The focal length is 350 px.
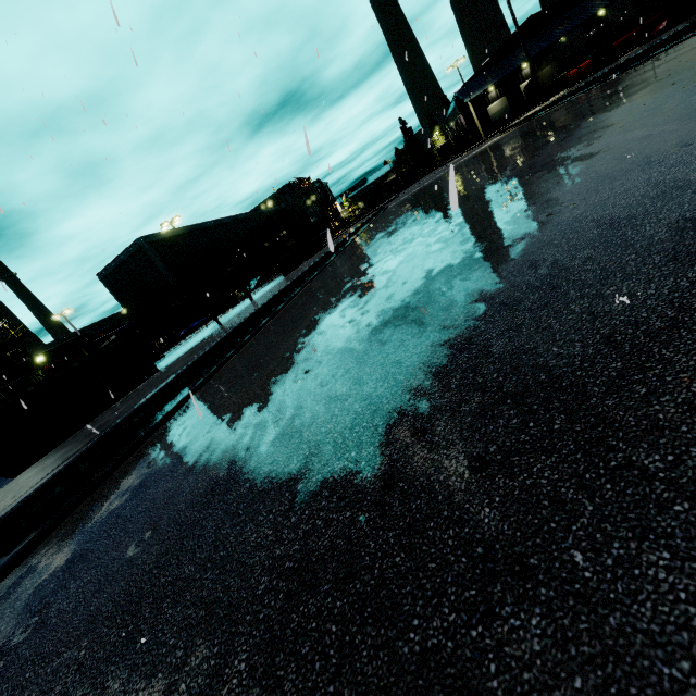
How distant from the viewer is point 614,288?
1327 millimetres

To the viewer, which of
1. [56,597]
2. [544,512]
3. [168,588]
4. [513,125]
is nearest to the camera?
[544,512]

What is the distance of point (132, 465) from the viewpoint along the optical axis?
3076mm

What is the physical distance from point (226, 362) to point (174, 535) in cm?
375

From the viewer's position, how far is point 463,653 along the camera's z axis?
63 centimetres

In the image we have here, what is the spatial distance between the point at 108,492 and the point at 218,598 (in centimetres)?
231

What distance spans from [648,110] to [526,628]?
17.8 feet

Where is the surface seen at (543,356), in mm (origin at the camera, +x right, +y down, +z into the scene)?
(684, 29, 1220)

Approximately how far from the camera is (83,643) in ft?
4.18

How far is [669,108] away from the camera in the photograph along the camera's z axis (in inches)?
134

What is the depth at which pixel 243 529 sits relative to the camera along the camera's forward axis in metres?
1.33

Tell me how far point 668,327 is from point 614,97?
8.59 meters

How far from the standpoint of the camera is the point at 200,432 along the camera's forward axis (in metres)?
2.79

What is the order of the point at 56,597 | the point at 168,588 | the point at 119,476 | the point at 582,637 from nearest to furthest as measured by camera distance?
1. the point at 582,637
2. the point at 168,588
3. the point at 56,597
4. the point at 119,476

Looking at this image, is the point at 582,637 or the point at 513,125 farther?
the point at 513,125

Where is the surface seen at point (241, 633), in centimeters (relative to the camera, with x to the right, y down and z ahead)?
(-28, 76, 93)

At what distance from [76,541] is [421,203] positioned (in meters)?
11.5

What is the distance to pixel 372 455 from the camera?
1.28 meters

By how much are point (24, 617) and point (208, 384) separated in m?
2.90

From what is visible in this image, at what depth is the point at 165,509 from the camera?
188 centimetres

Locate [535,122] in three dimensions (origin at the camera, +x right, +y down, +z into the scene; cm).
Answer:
(830, -999, 1541)

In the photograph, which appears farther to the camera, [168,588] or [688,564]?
[168,588]
